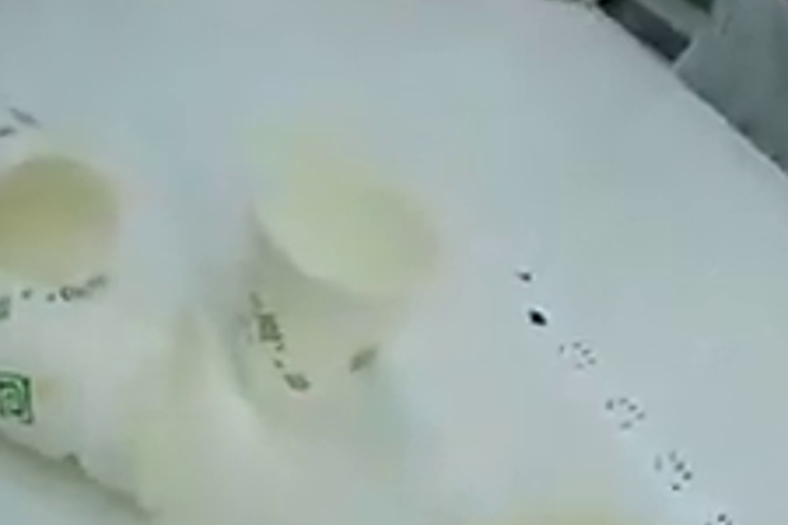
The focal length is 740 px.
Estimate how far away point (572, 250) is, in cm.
49.7
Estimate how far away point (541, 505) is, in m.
0.314
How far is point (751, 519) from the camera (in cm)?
35.6
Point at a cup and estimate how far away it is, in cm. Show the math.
Position in the image: (341, 264)
Edge pixels: (254, 246), (398, 326)
Size in pixels = √((398 − 254)² + (326 − 246)²) = 165 px
Actual size ≈ 6.0 cm
Depth = focal length × actual size ÷ size in pixels = 740 × 6.0 ÷ 165 = 26.9 cm
